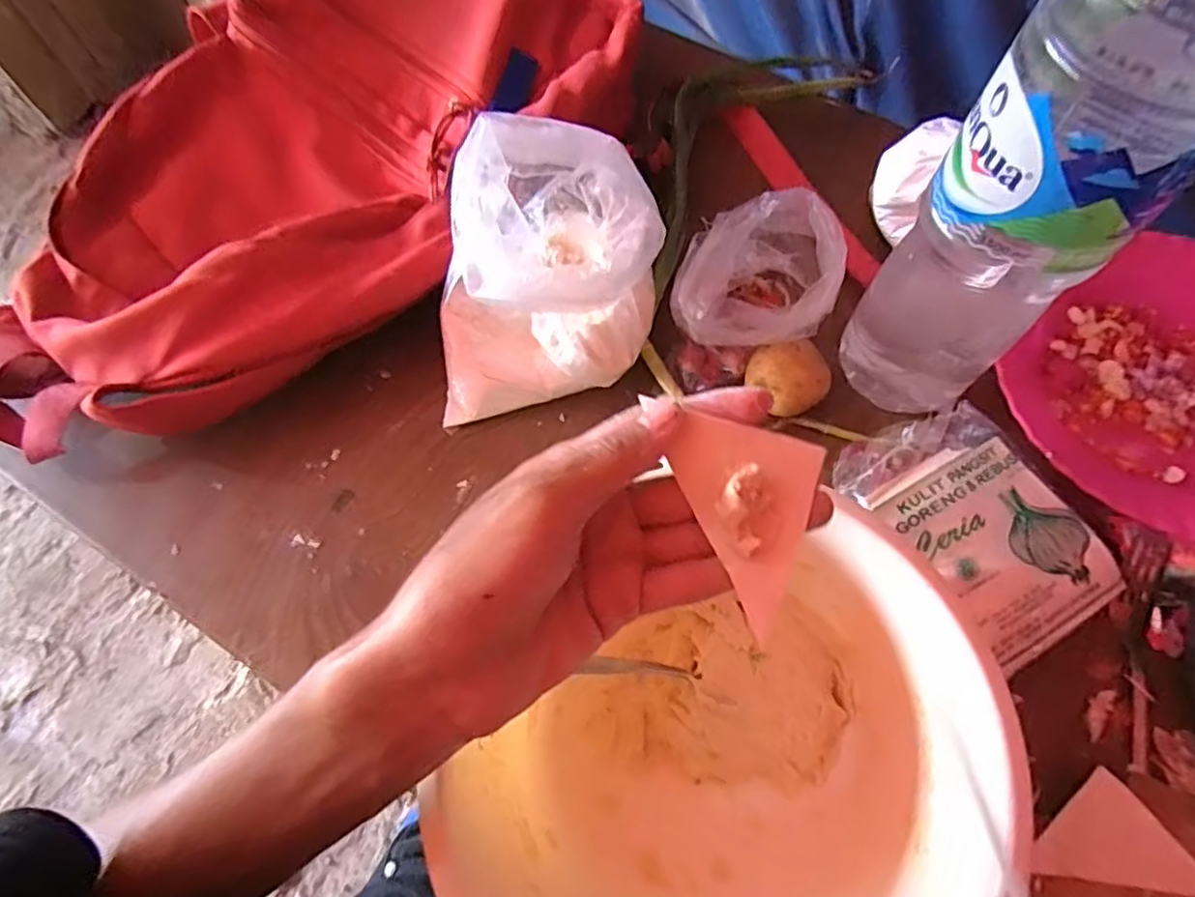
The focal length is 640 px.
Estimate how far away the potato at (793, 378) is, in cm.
41.6
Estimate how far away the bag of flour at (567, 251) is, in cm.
40.0
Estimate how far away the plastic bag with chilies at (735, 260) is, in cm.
41.4
